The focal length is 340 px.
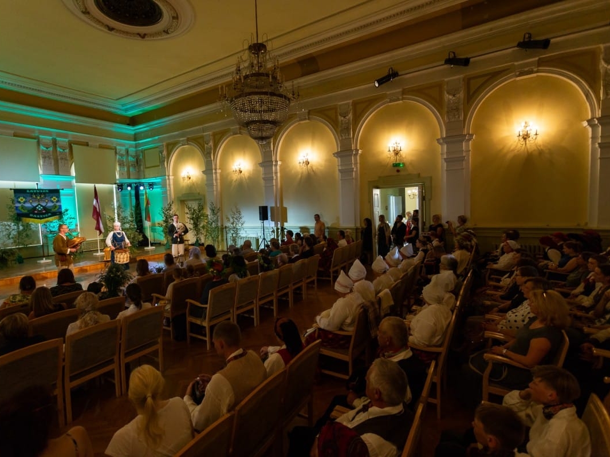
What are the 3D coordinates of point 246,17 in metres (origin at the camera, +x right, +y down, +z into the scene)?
(-1.20, -4.31, 6.83)

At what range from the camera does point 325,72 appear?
342 inches

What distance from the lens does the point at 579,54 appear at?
247 inches

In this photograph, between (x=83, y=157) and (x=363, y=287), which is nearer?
(x=363, y=287)

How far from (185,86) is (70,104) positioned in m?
4.29

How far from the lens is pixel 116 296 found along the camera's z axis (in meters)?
4.41

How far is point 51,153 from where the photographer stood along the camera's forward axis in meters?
10.9

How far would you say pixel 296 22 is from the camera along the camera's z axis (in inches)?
282

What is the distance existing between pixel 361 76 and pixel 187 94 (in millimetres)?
6102

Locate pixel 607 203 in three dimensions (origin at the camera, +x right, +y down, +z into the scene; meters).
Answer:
(5.36, -0.45, 6.23)

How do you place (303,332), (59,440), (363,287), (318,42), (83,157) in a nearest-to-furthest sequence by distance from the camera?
(59,440), (363,287), (303,332), (318,42), (83,157)

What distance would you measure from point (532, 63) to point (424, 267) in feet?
14.6

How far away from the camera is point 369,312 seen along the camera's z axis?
3095mm

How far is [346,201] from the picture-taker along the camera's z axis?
8.90 meters

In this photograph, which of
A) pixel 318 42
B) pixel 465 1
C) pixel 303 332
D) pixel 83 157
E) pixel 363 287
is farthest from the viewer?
pixel 83 157

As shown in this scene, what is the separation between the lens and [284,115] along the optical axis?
17.5 feet

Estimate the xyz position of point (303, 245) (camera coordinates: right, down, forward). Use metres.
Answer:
(-0.03, 0.37, 7.22)

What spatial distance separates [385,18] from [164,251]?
965 centimetres

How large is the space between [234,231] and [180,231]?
179 centimetres

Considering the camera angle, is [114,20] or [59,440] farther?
[114,20]

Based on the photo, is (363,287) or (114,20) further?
(114,20)

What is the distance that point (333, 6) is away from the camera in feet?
21.7

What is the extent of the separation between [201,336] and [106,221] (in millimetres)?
10270
